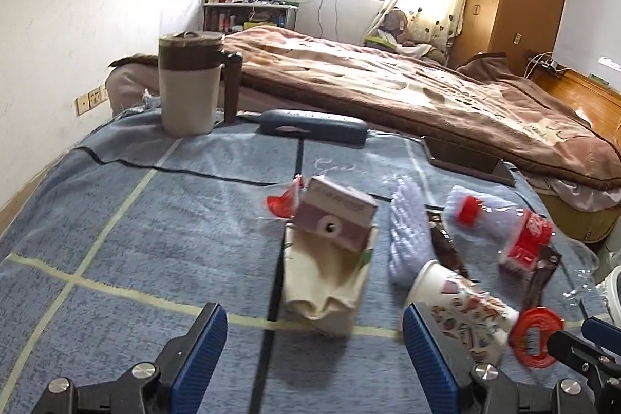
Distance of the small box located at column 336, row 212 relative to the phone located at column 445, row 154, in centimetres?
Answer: 29.9 centimetres
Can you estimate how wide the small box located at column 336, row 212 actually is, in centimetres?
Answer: 5.0 centimetres
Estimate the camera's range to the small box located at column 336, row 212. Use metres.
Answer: 0.209 metres
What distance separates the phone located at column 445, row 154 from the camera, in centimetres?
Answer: 42.9 centimetres
